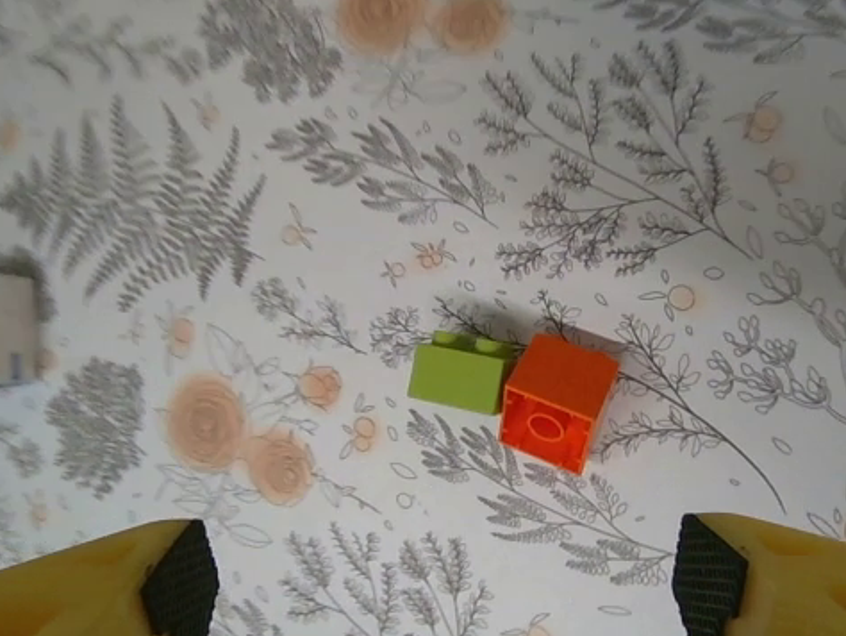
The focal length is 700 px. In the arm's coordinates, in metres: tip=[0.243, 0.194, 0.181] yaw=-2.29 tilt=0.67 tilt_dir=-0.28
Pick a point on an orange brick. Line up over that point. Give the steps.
Orange brick: pixel (561, 401)
Going straight down, the gripper lands at: (585, 454)
Offset right in the picture ≈ -0.005 m
Offset up in the picture ≈ 0.018 m
Picture right, in the arm's axes = (cos(yaw), sin(yaw)) = (cos(-2.29), sin(-2.29)) = (-0.659, -0.752)
Picture up, in the arm's axes = (-sin(yaw), cos(yaw)) = (0.752, -0.659)
Move = offset right × picture right + offset up × picture up = -0.005 × (-0.659, -0.752) + 0.018 × (0.752, -0.659) = (0.017, -0.008) m
Target = tip + move = (0.243, 0.194) + (0.017, -0.008) = (0.260, 0.186) m
Distance to move = √(0.017² + (-0.008)²) = 0.019 m
Lined up before moving (within 0.02 m)? 0.019 < 0.02, so yes
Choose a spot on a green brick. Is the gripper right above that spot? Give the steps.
Green brick: pixel (459, 370)
Going straight down, the gripper lands at: (585, 454)
Offset right in the picture ≈ -0.038 m
Offset up in the picture ≈ 0.029 m
Picture right, in the arm's axes = (cos(yaw), sin(yaw)) = (cos(-2.29), sin(-2.29)) = (-0.659, -0.752)
Picture up, in the arm's axes = (-sin(yaw), cos(yaw)) = (0.752, -0.659)
Move = offset right × picture right + offset up × picture up = -0.038 × (-0.659, -0.752) + 0.029 × (0.752, -0.659) = (0.047, 0.009) m
Target = tip + move = (0.243, 0.194) + (0.047, 0.009) = (0.290, 0.203) m
Distance to move = √(0.047² + 0.009²) = 0.048 m
Lined up (within 0.02 m)? 0.048 ≥ 0.02, so no
